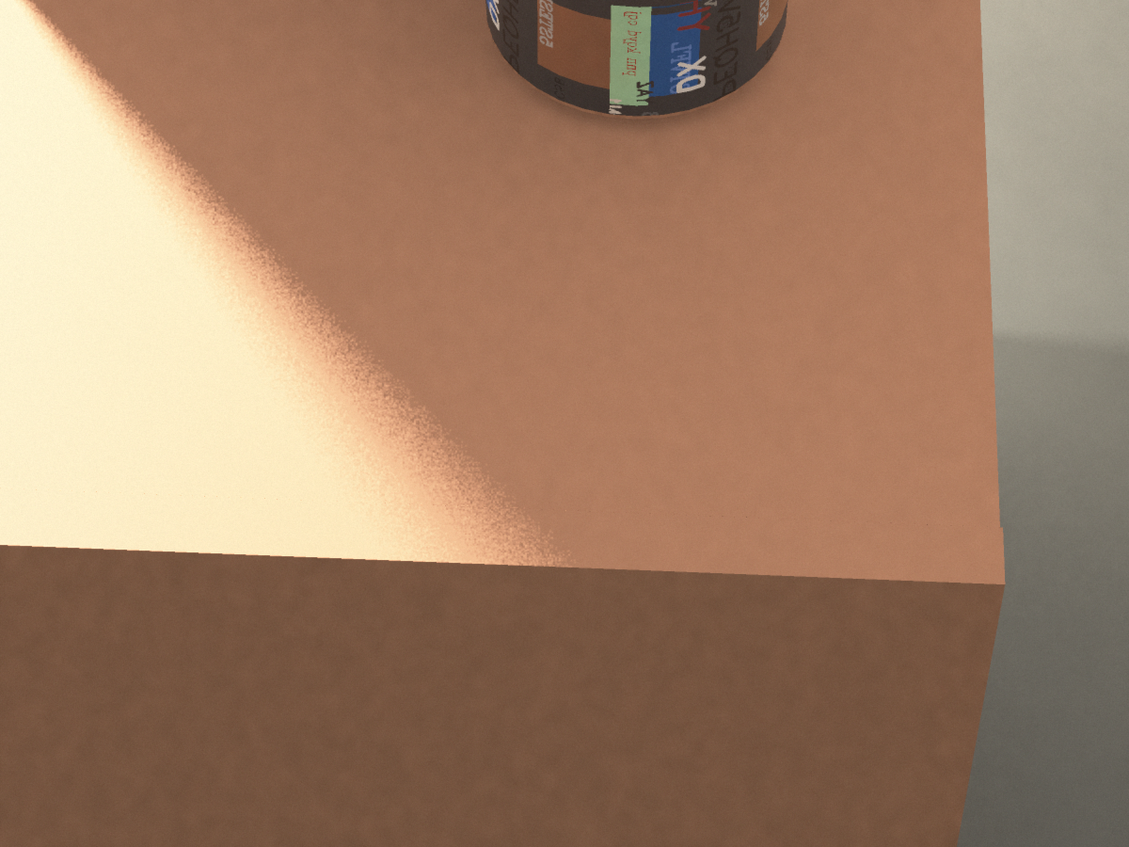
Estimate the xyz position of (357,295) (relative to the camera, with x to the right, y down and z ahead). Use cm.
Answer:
(-4.3, -2.6, 70.3)

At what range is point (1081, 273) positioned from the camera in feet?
4.35

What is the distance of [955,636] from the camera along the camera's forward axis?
674 mm

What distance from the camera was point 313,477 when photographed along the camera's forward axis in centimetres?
67.5

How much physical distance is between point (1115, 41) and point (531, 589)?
31.21 inches

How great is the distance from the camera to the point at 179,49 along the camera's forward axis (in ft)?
2.44

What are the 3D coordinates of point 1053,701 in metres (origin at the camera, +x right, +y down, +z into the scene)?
(0.173, 0.099, 1.206)

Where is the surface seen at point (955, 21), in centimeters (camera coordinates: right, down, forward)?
(8.6, -8.9, 75.1)

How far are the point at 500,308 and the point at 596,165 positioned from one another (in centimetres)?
4.4

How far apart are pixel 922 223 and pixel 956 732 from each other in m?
0.11

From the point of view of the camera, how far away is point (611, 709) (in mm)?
701

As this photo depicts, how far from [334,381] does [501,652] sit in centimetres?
6.4

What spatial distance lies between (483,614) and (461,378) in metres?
0.05

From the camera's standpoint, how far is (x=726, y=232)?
2.341 ft

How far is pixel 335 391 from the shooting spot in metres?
0.69

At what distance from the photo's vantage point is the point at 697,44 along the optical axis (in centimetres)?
71.2

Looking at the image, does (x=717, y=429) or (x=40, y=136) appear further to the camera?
(x=40, y=136)

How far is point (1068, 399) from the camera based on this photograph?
128.8 cm

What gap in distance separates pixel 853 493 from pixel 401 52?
0.496 ft

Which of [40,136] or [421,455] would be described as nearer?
[421,455]
